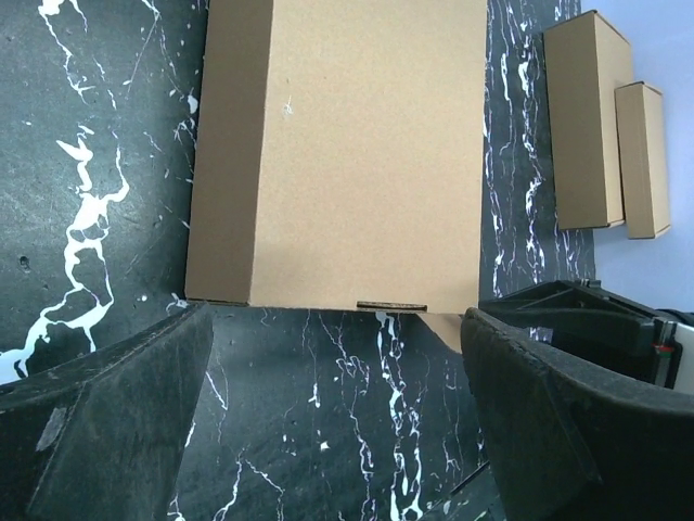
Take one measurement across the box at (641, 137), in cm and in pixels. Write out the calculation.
Real size ≈ 19.9 cm
Edges: (637, 83), (649, 237)
Size in the image = sqrt((649 - 637)^2 + (237 - 83)^2) = 154 px
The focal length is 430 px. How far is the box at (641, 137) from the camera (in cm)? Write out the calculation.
Depth = focal length * real size / size in the image = 430 * 19.9 / 154 = 55.6 cm
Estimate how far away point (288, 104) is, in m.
0.186
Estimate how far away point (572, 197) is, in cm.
55.0
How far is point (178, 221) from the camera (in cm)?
21.2
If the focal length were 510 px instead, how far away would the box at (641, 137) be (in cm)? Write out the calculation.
Depth = focal length * real size / size in the image = 510 * 19.9 / 154 = 65.9 cm
